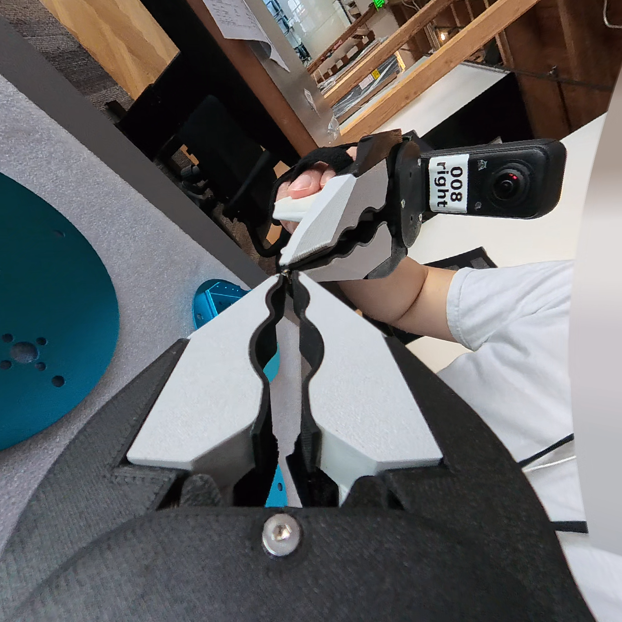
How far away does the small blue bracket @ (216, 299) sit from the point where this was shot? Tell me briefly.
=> 211 mm.
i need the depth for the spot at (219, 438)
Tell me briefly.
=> Roughly 68 mm.
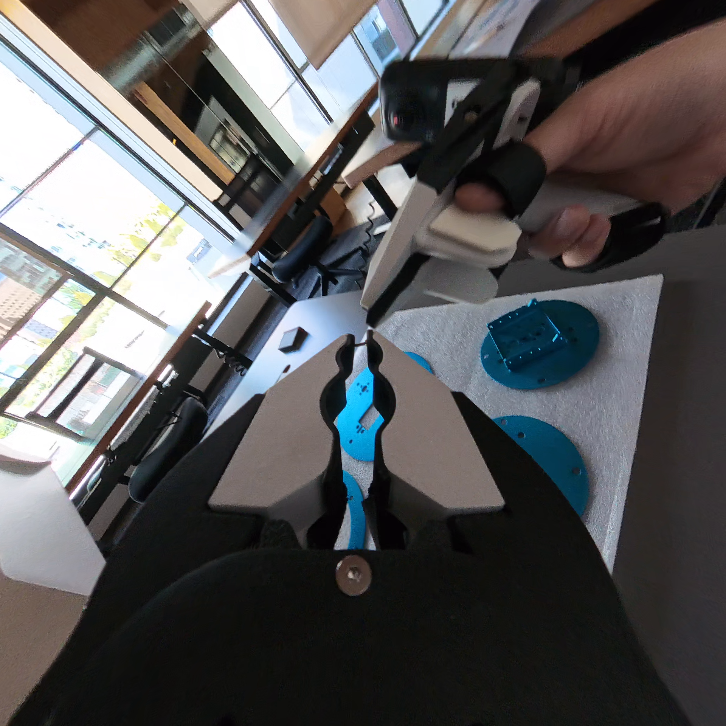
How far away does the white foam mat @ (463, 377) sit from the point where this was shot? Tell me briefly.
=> 258 mm.
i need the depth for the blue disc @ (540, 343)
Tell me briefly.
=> Roughly 223 mm.
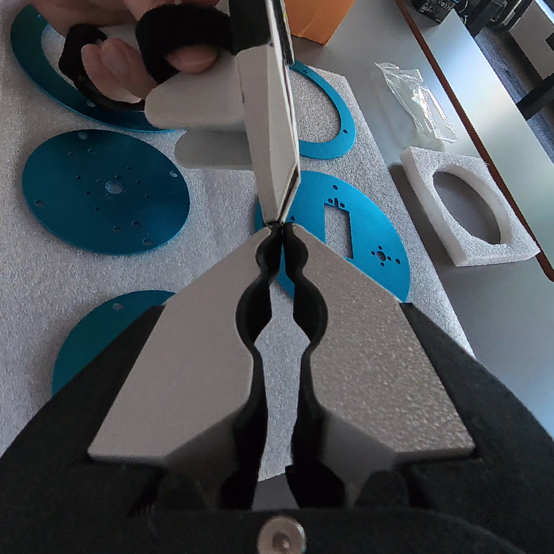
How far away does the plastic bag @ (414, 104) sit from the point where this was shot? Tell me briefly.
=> 418 mm.
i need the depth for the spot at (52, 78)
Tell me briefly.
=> Roughly 228 mm.
